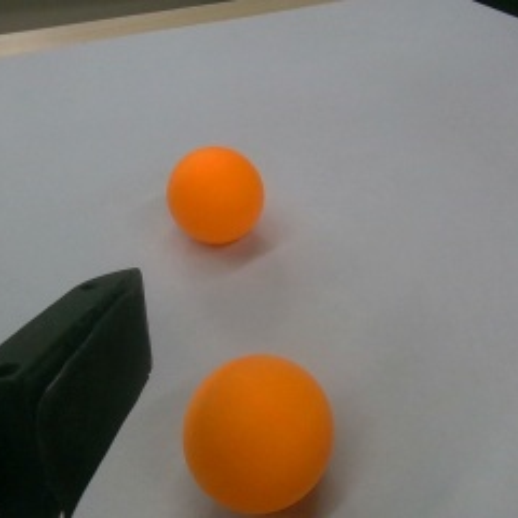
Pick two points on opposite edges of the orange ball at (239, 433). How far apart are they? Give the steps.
Actual size ≈ 3.8 cm
Edges: (184, 433), (333, 433)
Apparent size = 333 − 184 = 149 px
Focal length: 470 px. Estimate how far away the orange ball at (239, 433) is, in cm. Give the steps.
Depth = focal length × actual size / apparent size = 470 × 3.8 / 149 = 12.0 cm
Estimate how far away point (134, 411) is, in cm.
14.9
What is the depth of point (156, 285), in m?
0.187
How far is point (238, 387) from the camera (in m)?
0.116
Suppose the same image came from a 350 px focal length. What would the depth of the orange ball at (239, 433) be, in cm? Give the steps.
Depth = focal length × actual size / apparent size = 350 × 3.8 / 149 = 8.9 cm
